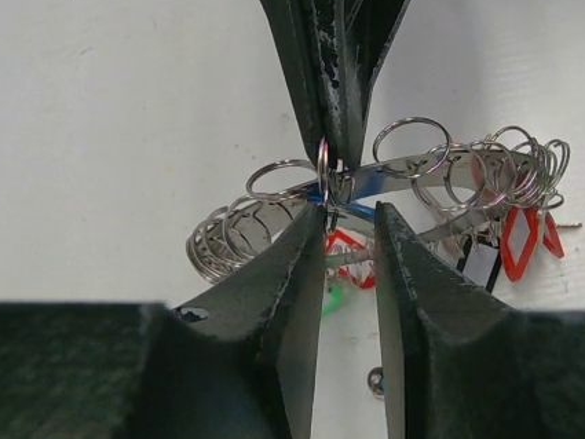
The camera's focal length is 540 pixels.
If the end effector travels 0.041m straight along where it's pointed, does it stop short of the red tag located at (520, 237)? yes
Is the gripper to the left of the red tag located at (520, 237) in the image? yes
